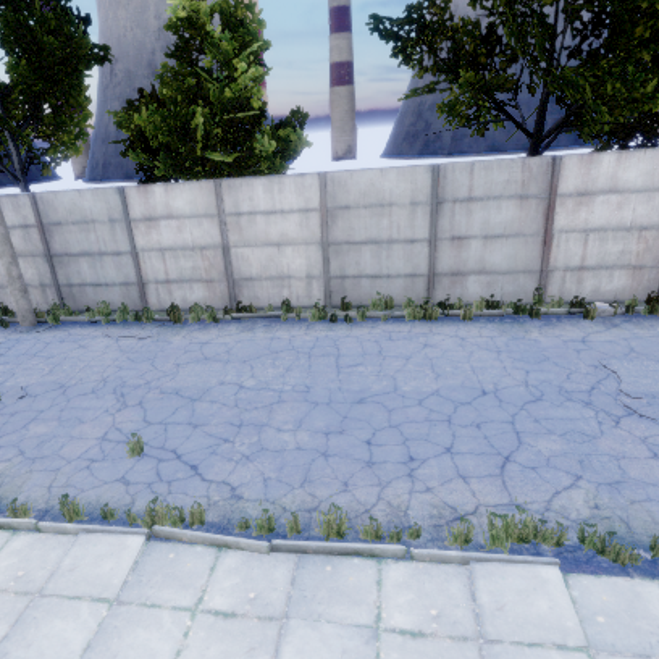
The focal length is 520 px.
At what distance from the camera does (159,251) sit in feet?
50.6

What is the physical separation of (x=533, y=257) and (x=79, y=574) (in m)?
13.0

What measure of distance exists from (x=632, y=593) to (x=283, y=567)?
3.80 meters

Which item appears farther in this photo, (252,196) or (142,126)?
(142,126)

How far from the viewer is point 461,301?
14317 millimetres

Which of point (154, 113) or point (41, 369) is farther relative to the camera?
point (154, 113)

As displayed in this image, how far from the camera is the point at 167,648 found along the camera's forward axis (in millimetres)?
4910

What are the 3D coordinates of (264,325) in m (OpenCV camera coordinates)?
(-1.86, -0.05, 14.33)

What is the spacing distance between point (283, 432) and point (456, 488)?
3102 millimetres

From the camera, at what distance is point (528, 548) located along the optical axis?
6172 millimetres

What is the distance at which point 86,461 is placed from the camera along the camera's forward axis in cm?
824

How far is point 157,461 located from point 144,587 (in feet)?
8.94

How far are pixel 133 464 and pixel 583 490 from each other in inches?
267

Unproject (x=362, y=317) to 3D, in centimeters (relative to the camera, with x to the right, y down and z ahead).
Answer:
(84, -26, 1422)

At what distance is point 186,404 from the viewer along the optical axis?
10037mm

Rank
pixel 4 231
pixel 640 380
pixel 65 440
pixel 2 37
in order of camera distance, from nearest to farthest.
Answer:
1. pixel 65 440
2. pixel 640 380
3. pixel 4 231
4. pixel 2 37

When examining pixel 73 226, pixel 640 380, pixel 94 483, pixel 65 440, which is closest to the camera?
pixel 94 483

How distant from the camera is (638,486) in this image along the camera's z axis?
7225 millimetres

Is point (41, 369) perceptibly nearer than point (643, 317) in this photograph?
Yes

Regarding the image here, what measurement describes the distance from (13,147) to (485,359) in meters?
18.3

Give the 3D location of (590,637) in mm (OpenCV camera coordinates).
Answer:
(2561, 3055, 5028)

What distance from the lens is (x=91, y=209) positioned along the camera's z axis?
15.2 m

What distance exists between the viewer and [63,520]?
6.82 meters
